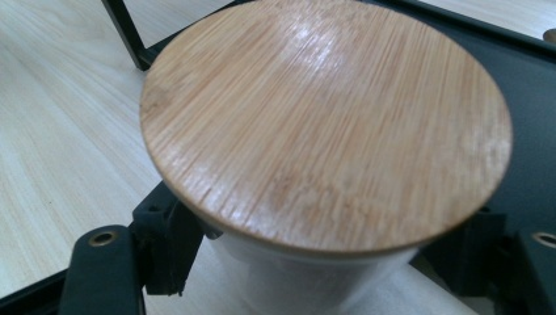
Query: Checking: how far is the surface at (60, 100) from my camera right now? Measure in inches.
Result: 8.1 in.
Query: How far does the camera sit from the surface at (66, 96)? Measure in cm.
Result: 20.8 cm.
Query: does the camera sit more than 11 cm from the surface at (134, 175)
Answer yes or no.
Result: Yes.
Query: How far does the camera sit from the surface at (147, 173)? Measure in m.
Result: 0.167 m.
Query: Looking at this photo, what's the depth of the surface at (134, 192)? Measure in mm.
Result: 160 mm.
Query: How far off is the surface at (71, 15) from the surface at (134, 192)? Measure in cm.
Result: 23.0 cm.
